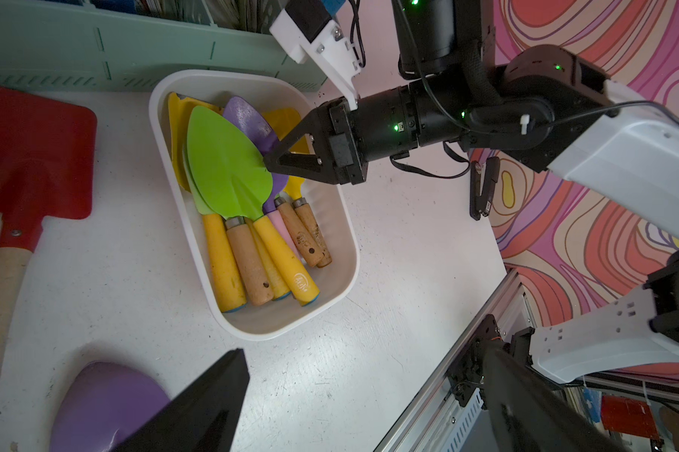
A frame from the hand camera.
hand-frame displacement to the purple shovel at x=102, y=403: 20.5 cm left; 12.0 cm down; 5.5 cm forward
claw tip to the green shovel at x=226, y=164 distance: 22.9 cm
the storage box at x=274, y=333 forward separation from fingertips along the gripper's pointing direction: 10.1 cm
the storage box at x=274, y=333 sideways distance from gripper: 8.1 cm left
